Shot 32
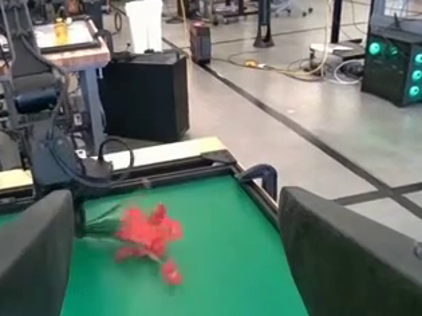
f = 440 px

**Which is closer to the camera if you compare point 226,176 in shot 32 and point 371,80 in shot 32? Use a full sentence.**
Between point 226,176 in shot 32 and point 371,80 in shot 32, the one closer to the camera is point 226,176 in shot 32.

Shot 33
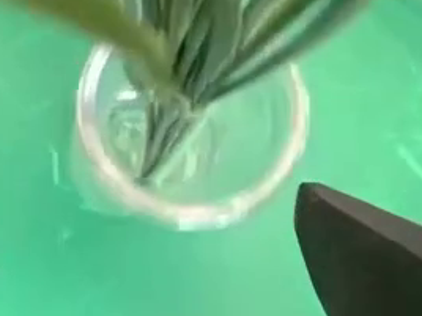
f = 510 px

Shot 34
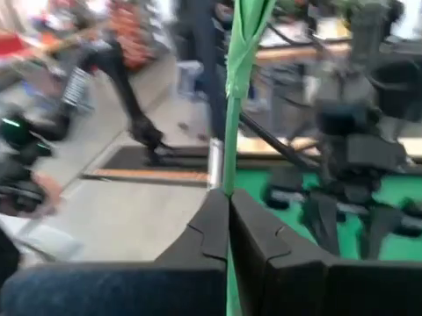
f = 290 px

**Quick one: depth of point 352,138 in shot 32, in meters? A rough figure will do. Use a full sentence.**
Point 352,138 in shot 32 is at a depth of 3.1 m.

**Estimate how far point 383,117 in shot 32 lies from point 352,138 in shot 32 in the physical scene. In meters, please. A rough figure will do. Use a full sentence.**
The real-world distance between point 352,138 in shot 32 and point 383,117 in shot 32 is approximately 0.5 m.

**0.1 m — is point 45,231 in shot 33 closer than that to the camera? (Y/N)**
N.

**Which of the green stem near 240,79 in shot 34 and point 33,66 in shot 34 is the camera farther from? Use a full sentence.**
Comparing point 33,66 in shot 34 and the green stem near 240,79 in shot 34, the more distant object is point 33,66 in shot 34.

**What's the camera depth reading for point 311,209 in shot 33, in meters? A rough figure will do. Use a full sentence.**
In camera coordinates, point 311,209 in shot 33 has a depth of 0.1 m.

